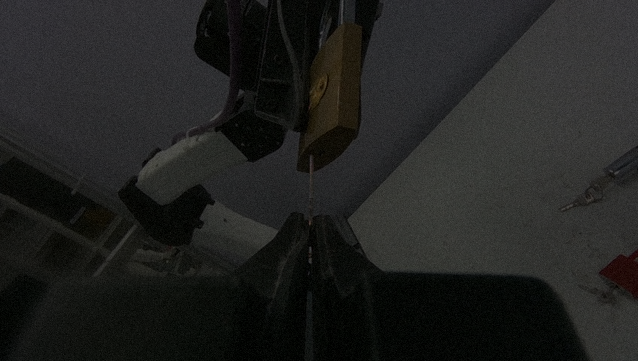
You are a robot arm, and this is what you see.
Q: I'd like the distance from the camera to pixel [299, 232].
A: ~4.8 inches.
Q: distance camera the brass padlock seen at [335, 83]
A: ~5.5 inches.
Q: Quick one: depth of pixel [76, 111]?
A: ~26.5 inches.
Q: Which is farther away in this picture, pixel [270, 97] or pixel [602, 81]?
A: Pixel [602, 81].
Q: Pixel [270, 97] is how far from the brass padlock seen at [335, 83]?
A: ~3.6 inches.
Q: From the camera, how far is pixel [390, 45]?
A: ~28.9 inches.
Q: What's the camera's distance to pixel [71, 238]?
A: ~102.4 inches.
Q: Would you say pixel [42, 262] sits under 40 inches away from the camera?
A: No.
